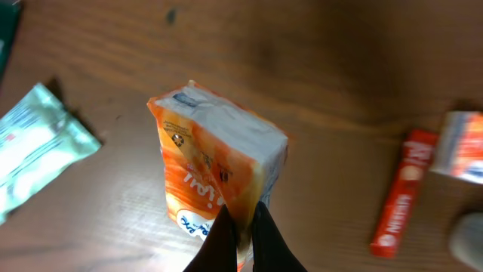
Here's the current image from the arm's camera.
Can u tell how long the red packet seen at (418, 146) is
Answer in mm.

about 155 millimeters

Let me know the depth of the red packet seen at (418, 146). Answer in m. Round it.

about 0.28 meters

